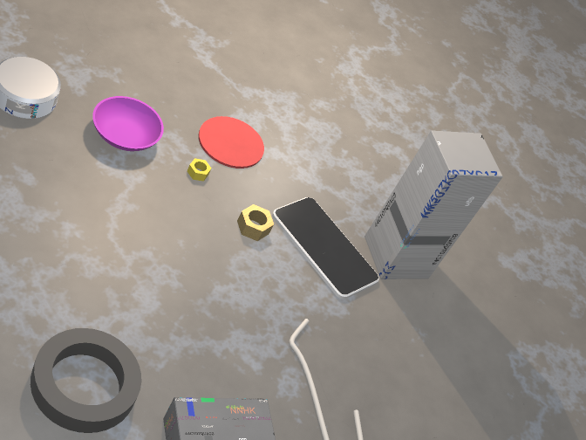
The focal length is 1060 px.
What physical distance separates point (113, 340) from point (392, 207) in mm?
409

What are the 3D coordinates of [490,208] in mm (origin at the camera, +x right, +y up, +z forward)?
(286, 17, 1547)

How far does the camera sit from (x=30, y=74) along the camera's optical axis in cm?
134.5

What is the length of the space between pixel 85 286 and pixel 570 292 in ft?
2.25

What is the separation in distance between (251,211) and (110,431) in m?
0.37

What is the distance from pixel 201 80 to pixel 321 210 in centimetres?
26.8

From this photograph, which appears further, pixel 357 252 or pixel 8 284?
pixel 357 252

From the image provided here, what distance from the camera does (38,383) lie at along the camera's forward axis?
1079 millimetres

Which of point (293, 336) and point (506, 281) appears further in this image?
point (506, 281)

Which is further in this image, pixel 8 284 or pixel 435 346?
pixel 435 346

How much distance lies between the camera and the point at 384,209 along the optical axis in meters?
1.37

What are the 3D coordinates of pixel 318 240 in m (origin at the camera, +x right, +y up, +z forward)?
(0.033, -0.026, 1.372)

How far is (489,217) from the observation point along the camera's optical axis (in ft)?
5.03

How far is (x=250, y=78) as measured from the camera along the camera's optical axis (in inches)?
60.95

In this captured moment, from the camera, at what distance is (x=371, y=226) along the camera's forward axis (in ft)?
4.60

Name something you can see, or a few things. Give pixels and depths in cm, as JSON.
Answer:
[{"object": "can", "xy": [25, 87], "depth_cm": 132.7}, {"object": "bowl", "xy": [127, 123], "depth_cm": 139.4}, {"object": "nut", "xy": [200, 166], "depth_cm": 138.8}]

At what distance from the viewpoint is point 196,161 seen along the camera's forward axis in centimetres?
137.9

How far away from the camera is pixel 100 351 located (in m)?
1.14
